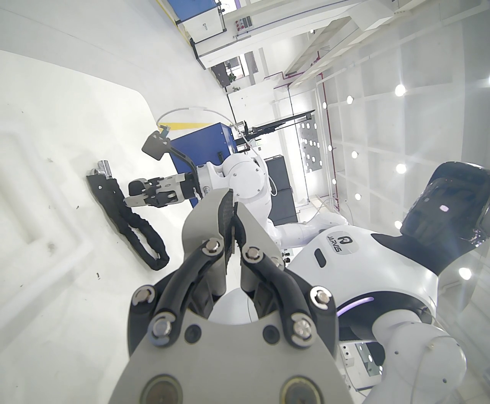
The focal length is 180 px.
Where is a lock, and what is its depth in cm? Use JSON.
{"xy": [126, 223], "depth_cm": 39.0}
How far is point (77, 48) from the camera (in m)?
1.077
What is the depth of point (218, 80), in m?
6.085
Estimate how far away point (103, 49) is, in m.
1.343
